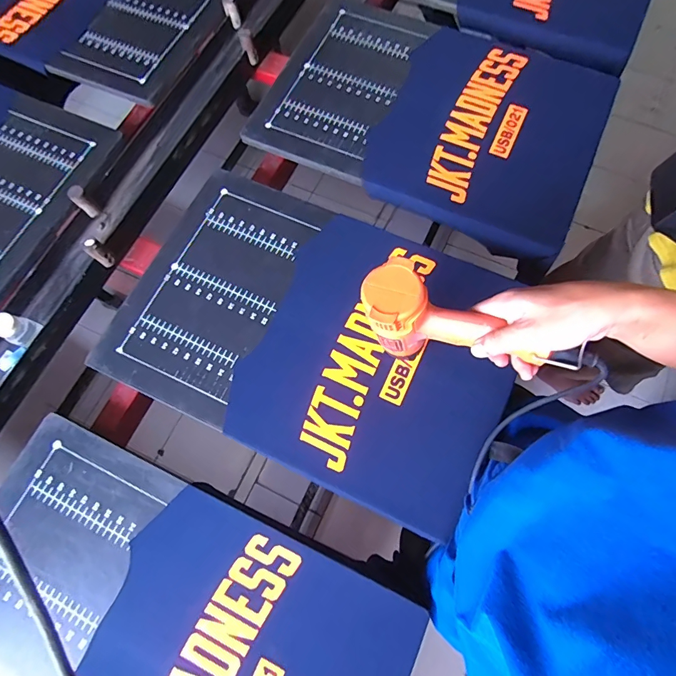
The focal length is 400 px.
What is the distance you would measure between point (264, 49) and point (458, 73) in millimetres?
386

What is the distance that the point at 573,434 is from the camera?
34.5 cm

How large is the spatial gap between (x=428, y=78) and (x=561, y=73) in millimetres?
271

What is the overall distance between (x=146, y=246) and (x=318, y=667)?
26.78 inches

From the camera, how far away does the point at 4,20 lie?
0.899 metres

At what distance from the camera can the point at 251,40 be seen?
0.777 meters

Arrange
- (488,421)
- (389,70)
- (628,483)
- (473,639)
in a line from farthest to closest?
1. (389,70)
2. (488,421)
3. (473,639)
4. (628,483)

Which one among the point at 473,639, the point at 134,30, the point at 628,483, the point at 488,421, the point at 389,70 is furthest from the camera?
the point at 134,30

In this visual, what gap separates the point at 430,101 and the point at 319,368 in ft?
1.817

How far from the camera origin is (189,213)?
0.715m

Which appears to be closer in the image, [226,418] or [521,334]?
[521,334]

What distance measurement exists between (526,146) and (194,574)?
2.883ft

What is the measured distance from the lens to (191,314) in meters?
0.639

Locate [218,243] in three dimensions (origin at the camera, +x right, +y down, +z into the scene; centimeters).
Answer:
(-20.0, -15.7, 68.0)

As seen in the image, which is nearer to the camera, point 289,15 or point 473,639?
point 473,639

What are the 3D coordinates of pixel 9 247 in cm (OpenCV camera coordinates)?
(-56.7, -15.5, 71.0)

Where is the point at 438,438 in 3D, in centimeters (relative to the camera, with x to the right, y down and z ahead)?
(14.2, 14.2, 55.8)

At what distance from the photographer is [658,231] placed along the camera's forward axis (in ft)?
2.128

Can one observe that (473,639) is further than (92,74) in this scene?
No

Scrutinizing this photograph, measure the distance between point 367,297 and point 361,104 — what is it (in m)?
0.561

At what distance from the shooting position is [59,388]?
5.311 feet

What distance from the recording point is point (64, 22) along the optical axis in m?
0.908

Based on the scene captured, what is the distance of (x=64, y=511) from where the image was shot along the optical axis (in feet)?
1.826
